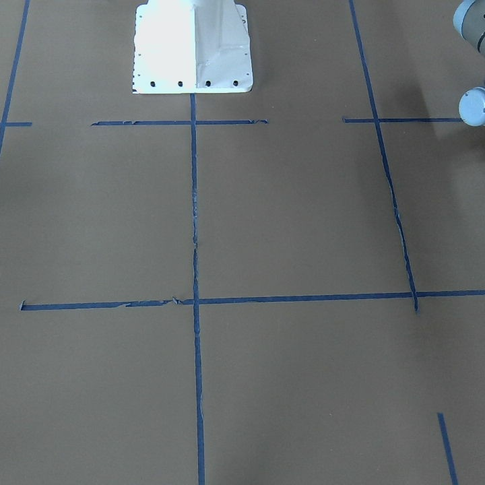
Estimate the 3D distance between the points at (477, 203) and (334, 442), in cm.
56.0
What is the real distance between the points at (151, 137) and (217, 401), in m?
0.545
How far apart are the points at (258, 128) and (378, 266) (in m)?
0.382
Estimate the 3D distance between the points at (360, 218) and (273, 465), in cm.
48.0
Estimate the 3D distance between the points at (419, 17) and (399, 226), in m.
0.602
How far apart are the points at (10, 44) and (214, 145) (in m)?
0.536
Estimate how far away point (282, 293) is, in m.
0.848
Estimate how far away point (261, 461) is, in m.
0.732
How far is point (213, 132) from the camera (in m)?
0.989
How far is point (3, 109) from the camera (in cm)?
98.7
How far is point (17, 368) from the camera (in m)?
0.778
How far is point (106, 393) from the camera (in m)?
0.764
